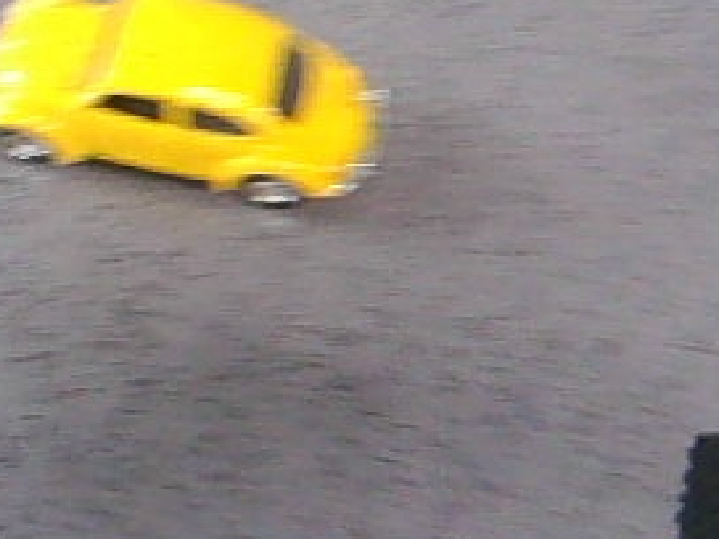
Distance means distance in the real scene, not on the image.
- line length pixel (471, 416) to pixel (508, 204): 0.064 m
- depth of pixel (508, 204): 0.362 m
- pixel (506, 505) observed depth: 0.320 m
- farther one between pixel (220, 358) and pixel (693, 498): pixel (220, 358)
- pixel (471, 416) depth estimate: 0.331 m
